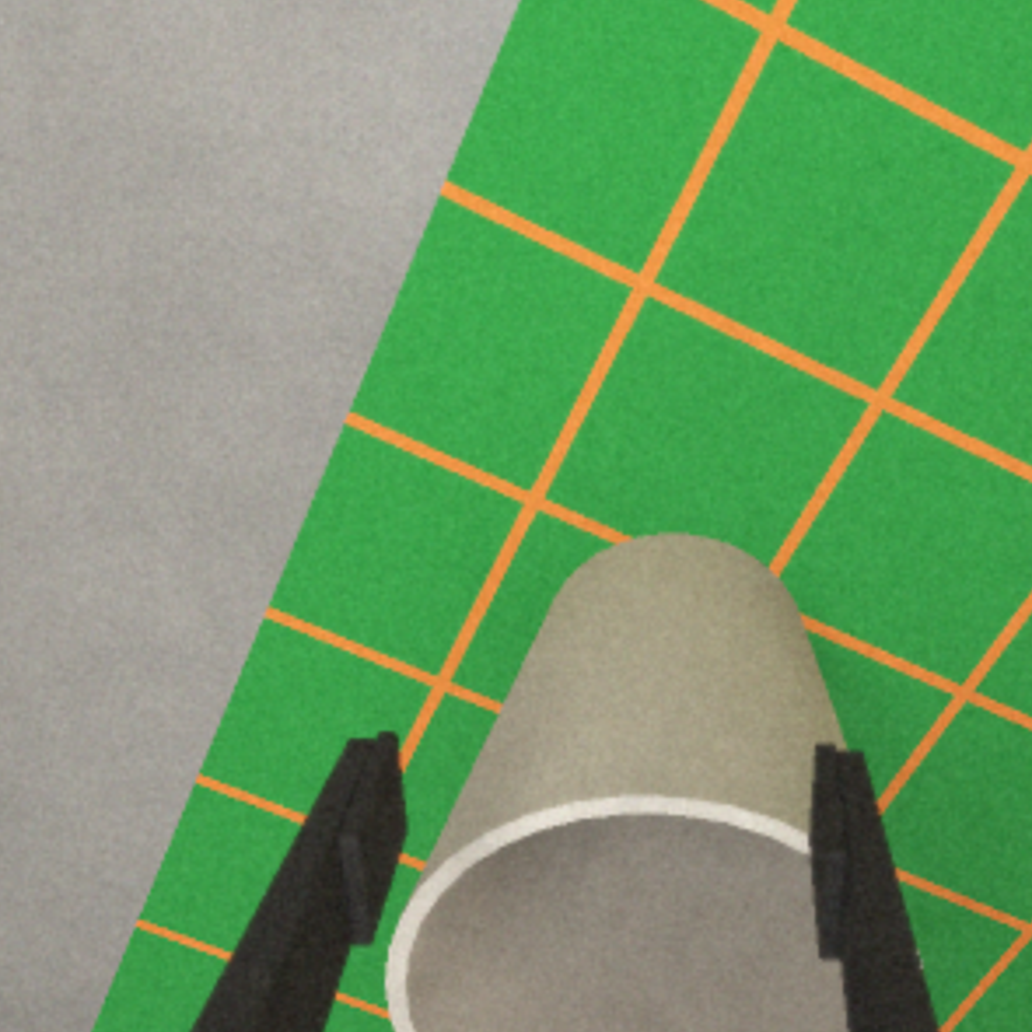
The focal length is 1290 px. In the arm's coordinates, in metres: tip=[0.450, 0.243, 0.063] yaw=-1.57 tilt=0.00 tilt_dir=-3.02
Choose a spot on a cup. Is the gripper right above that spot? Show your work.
Cup: at (638, 928)
Spot straight below the gripper: (649, 425)
Gap right in the image ≈ 0.000 m
Gap up in the image ≈ -0.082 m
Image right, in the arm's axes = (cos(yaw), sin(yaw)) = (cos(-1.57), sin(-1.57)) = (0.001, -1.000)
Image up, in the arm's axes = (-sin(yaw), cos(yaw)) = (1.000, 0.001)
Move = gap right × image right + gap up × image up = 0.000 × (0.001, -1.000) + (-0.082) × (1.000, 0.001) = (-0.082, 0.000) m
New position = tip + move = (0.450, 0.243) + (-0.082, 0.000) = (0.368, 0.243) m
Length of the move = √((-0.082)² + 0.000²) = 0.082 m
Lined up (within 0.02 m)? 0.082 ≥ 0.02, so no
